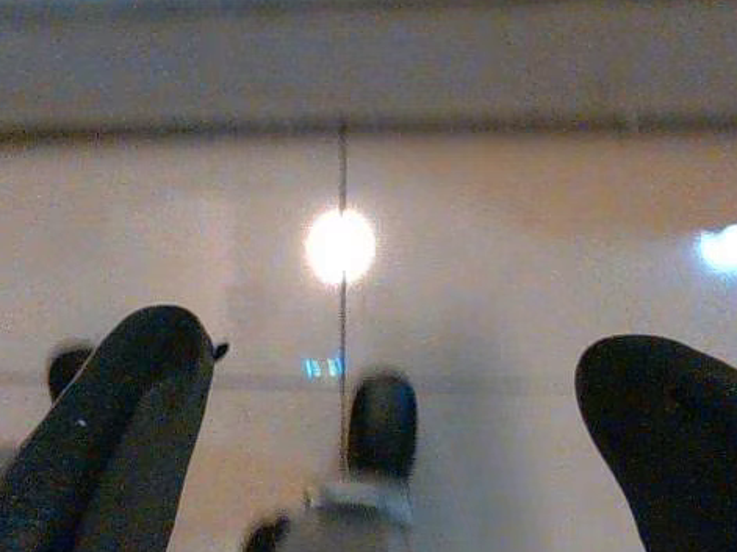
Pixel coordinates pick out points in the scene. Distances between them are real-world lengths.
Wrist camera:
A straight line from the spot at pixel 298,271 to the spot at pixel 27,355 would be 30.0 centimetres long.
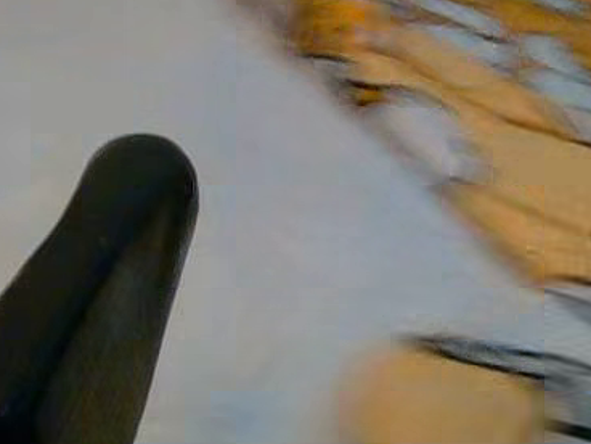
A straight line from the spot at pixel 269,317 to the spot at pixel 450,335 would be 9.7 centimetres long.
